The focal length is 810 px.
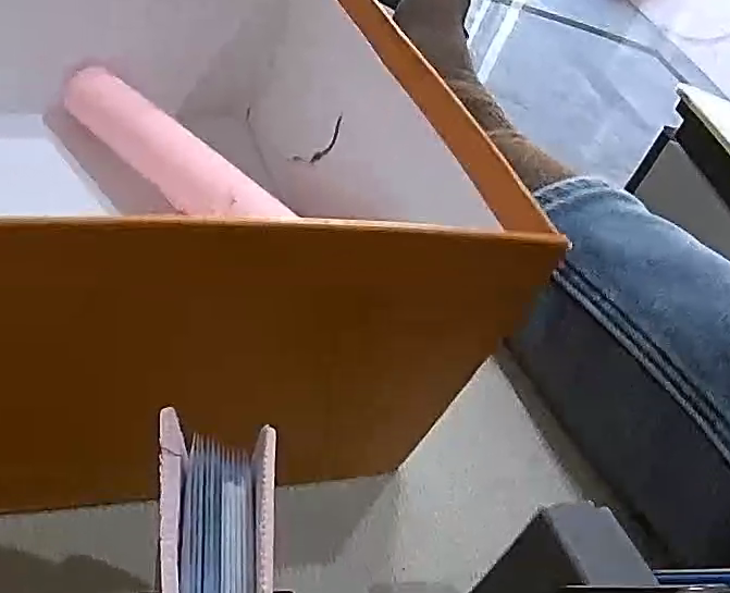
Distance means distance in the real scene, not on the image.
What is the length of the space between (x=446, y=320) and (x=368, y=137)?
0.110 meters

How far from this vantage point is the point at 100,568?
218 millimetres

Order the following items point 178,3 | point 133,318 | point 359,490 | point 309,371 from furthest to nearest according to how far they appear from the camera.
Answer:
point 178,3, point 359,490, point 309,371, point 133,318

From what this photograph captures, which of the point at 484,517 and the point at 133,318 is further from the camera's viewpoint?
the point at 484,517

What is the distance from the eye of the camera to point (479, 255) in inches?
8.31

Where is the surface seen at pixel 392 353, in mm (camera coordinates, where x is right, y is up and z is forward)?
(8, -16, 230)

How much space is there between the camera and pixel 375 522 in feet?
0.906

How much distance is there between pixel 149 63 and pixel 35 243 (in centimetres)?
22.8

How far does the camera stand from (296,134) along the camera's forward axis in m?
0.358

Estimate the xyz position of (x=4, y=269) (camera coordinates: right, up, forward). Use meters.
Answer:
(-0.071, 0.007, 0.151)

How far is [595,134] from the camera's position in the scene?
1.660 m

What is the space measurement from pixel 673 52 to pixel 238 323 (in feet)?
8.149

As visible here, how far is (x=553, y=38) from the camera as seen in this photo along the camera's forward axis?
200.3 cm

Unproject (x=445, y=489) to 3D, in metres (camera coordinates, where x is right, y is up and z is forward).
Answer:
(0.031, -0.071, 0.300)

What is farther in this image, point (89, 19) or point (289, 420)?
point (89, 19)

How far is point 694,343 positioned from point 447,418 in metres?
0.109

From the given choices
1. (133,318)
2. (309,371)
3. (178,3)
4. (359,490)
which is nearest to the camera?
(133,318)

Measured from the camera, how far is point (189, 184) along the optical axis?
311mm

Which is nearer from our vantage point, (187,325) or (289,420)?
(187,325)

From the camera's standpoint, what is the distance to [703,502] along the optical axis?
0.300 m

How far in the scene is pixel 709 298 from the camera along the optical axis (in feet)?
1.063

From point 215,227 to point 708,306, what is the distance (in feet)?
0.770

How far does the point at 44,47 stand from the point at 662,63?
87.55 inches
